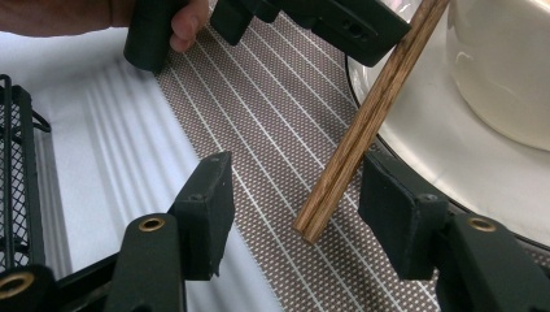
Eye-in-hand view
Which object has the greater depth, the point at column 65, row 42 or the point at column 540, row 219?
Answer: The point at column 65, row 42, by depth.
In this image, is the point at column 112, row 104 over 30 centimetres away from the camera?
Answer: No
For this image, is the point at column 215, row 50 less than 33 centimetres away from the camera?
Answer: Yes
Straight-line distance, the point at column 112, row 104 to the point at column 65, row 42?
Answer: About 9.0 centimetres apart.
